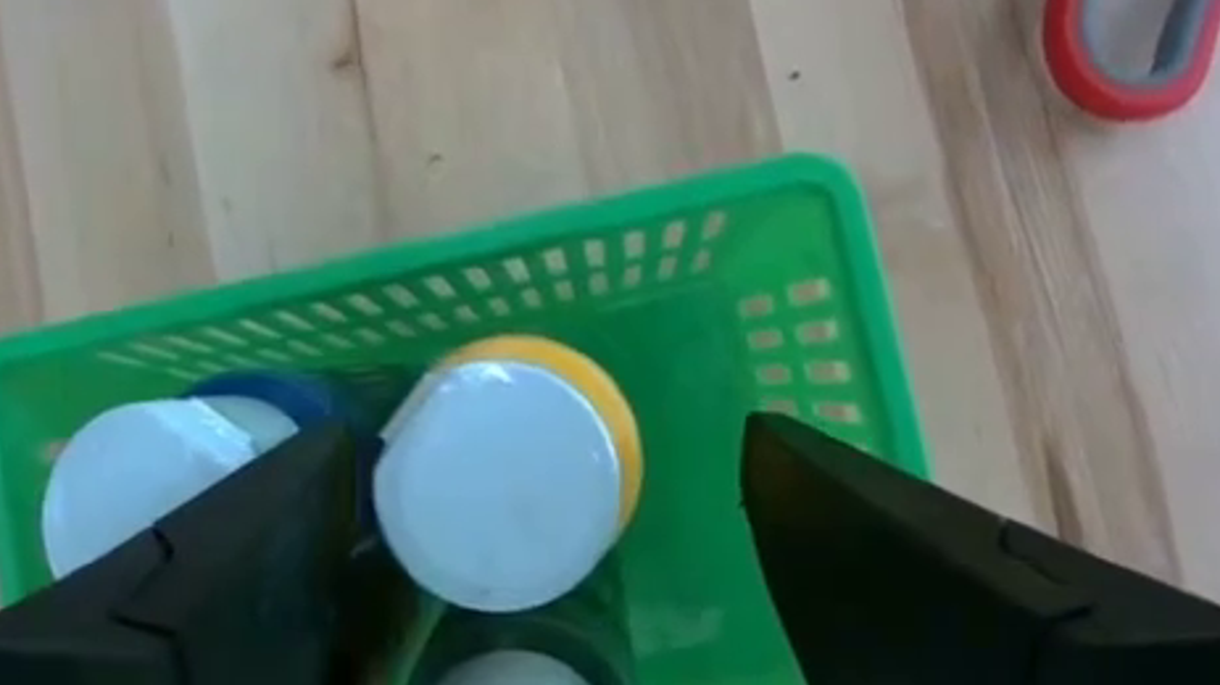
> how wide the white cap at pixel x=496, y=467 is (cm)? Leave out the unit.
2.7
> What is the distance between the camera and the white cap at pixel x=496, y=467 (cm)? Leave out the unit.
9.4
